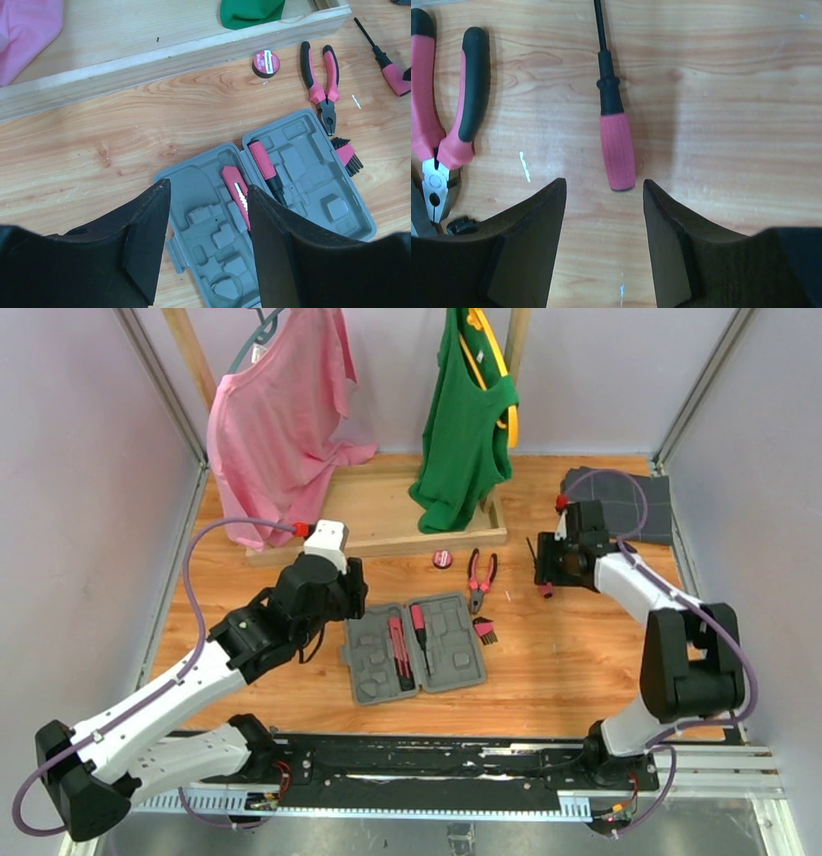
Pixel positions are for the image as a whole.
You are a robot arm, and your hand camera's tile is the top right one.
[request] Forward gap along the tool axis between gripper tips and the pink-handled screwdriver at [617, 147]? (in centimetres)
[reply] around 3.1 cm
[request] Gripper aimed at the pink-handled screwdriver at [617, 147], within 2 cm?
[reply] yep
